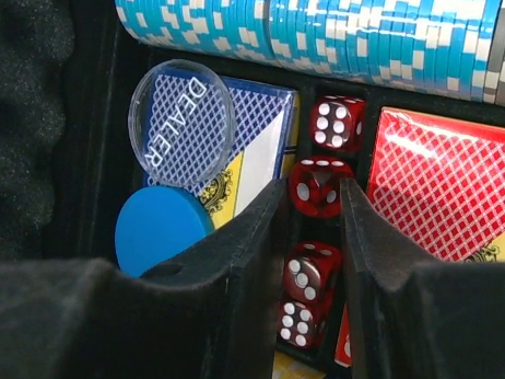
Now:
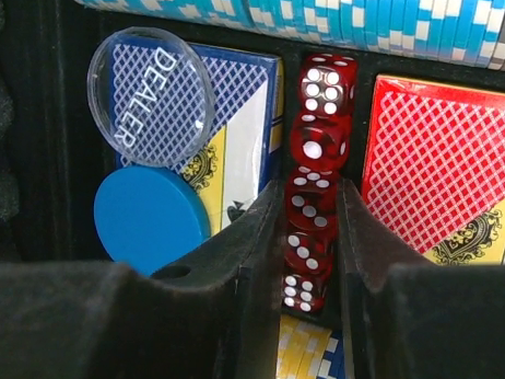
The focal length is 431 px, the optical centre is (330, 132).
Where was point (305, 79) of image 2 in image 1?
[316, 111]
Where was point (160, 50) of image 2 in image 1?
[194, 80]
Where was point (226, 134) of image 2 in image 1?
[243, 159]
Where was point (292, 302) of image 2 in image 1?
[288, 334]
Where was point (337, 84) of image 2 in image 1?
[344, 119]
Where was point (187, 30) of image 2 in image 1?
[220, 64]
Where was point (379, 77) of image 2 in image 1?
[384, 109]
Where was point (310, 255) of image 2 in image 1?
[310, 284]
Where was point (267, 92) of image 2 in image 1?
[282, 121]
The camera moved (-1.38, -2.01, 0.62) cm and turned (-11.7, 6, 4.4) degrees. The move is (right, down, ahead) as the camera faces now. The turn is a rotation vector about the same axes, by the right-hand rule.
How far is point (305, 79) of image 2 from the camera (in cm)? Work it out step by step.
In image 1: (316, 111)
Lens distortion: small
With the camera's turn undone = (316, 111) rotated by (11.7, -6, -4.4) degrees = (264, 23)
Parallax in y = 23 - 79 = -56 px
Pixels from centre = 23 - 132 = -109 px
Depth = (focal length × move down - pixels from centre × move ahead) / parallax = (431 × (-2.01) - (-109) × 0.62) / (-56) = (-866.31 - (-67.58)) / (-56) = -798.73 / (-56) = 14.3 cm
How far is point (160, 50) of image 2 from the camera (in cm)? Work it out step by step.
In image 1: (194, 80)
Lens distortion: small
With the camera's turn undone = (194, 80) rotated by (11.7, -6, -4.4) degrees = (127, -3)
Parallax in y = -3 - 50 = -53 px
Pixels from centre = -3 - 132 = -135 px
Depth = (focal length × move down - pixels from centre × move ahead) / parallax = (431 × (-2.01) - (-135) × 0.62) / (-53) = (-866.31 - (-83.7)) / (-53) = -782.61 / (-53) = 14.8 cm
